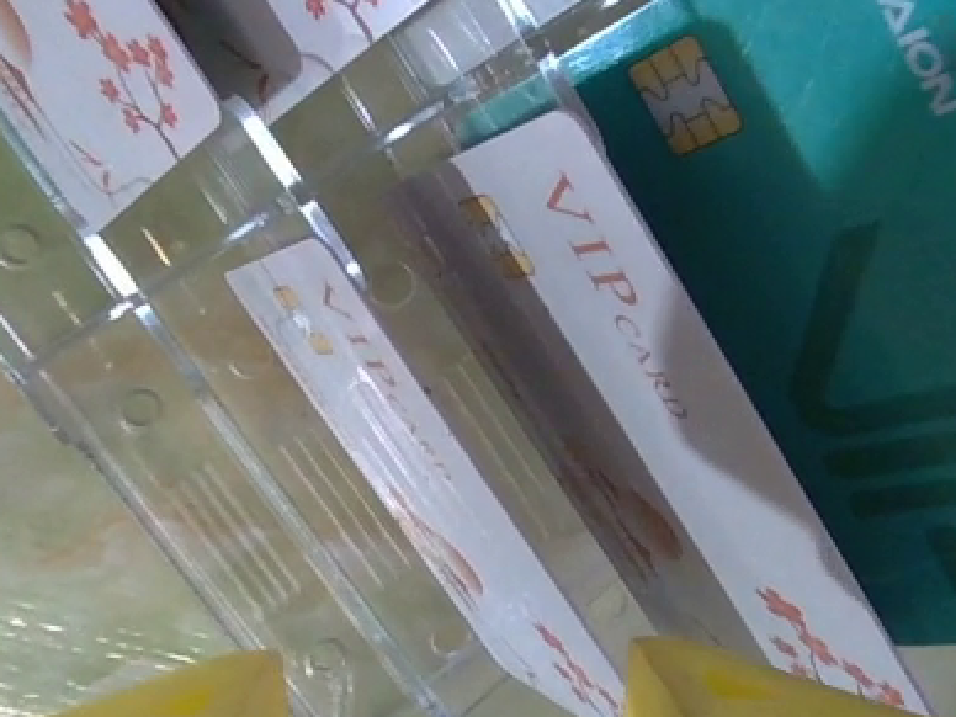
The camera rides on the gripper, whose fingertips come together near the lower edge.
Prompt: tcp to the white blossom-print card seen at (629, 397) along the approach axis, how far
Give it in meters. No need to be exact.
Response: 0.03m

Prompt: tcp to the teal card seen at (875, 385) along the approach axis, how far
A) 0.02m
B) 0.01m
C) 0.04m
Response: A) 0.02m

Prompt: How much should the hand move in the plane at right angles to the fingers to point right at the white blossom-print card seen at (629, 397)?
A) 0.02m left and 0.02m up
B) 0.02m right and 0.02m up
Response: B) 0.02m right and 0.02m up

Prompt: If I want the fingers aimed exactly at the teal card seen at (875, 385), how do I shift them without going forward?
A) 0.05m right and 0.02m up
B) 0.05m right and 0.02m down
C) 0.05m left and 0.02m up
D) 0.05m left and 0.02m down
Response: A) 0.05m right and 0.02m up

